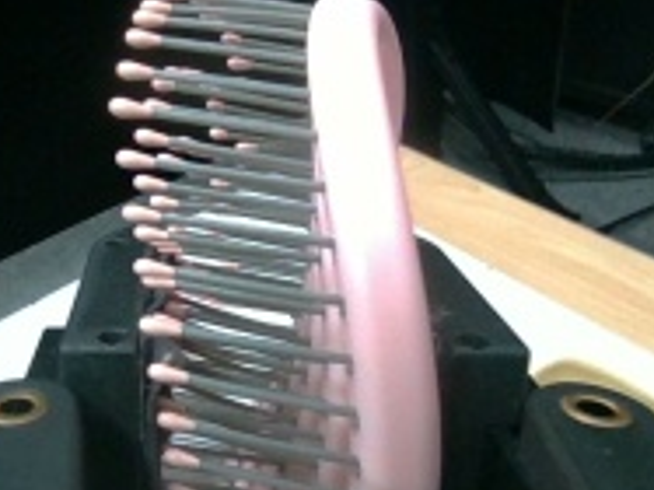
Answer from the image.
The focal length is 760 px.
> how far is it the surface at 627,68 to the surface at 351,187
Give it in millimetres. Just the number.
1670
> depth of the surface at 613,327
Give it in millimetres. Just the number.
504
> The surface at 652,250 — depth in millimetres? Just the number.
1468
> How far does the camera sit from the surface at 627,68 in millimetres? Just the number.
1610
